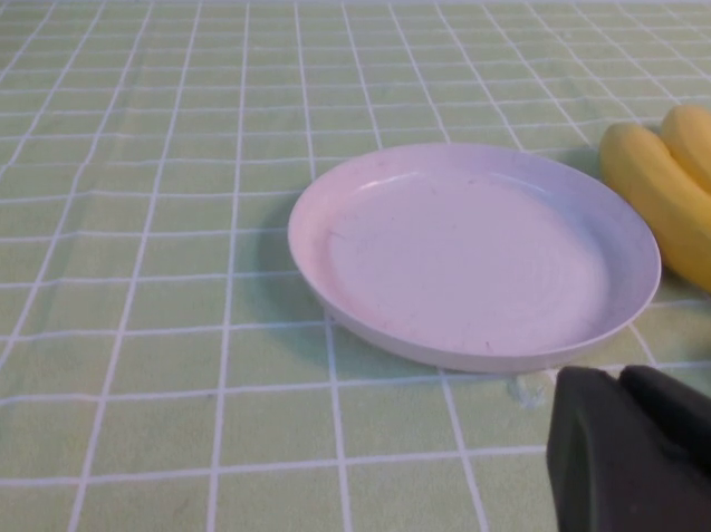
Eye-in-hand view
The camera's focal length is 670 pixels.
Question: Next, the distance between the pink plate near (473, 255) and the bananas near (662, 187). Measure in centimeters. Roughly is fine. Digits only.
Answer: 10

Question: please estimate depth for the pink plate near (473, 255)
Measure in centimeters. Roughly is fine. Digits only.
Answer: 37

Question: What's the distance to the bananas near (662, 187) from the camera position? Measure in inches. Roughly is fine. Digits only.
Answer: 14

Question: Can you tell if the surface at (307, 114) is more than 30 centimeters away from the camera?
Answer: yes

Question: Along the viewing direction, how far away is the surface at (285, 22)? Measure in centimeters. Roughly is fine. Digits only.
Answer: 68

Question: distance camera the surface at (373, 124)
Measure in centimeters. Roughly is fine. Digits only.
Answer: 50

